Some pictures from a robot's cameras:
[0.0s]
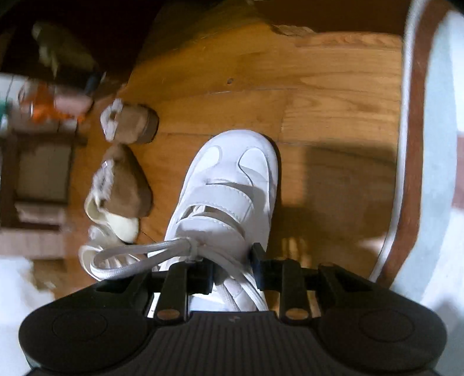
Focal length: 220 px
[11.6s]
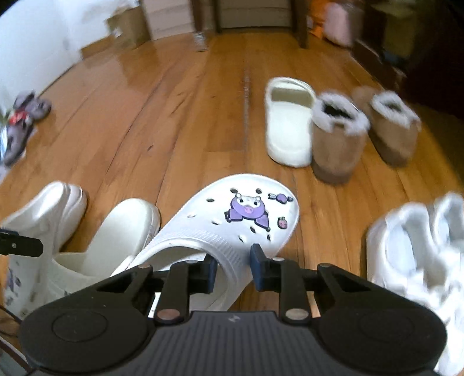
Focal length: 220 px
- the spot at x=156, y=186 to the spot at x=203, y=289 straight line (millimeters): 283
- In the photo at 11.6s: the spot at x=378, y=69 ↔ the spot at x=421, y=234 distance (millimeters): 587
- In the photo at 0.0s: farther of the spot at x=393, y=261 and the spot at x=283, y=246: spot at x=283, y=246
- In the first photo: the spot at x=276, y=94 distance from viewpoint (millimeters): 241
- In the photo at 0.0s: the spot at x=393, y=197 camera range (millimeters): 155
